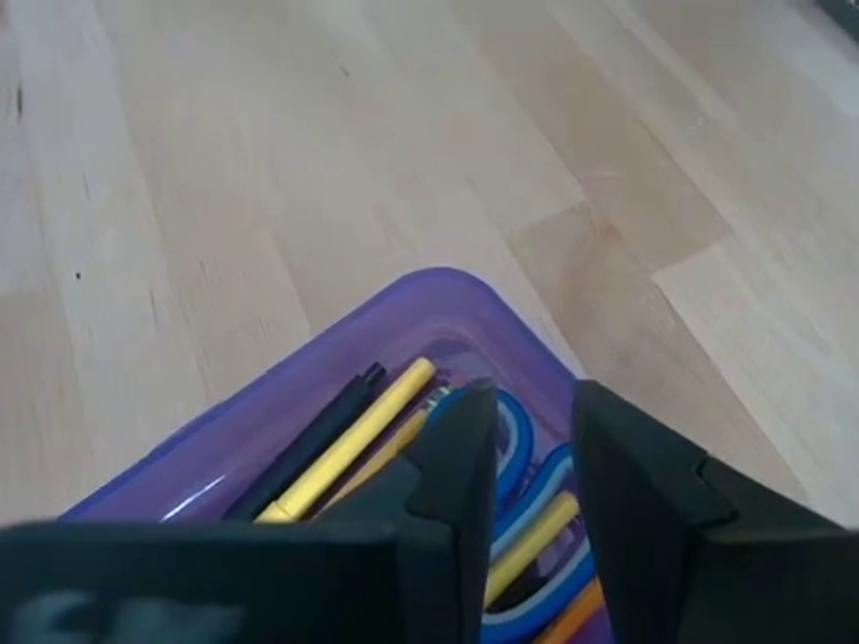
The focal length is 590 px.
Input: Do the fingers need to come up or go down in the wrist cam's view to aim at the yellow pencil at (292, 503)?
Output: down
Input: To center the gripper on the yellow pencil at (292, 503), go left or right?
Output: left
Input: right of the claw: the black pen at (351, 401)?
Output: no
Input: How far ahead of the fingertips is the yellow pencil at (292, 503), measured along the gripper's pointing direction in centimetres?
Output: 6.9 centimetres
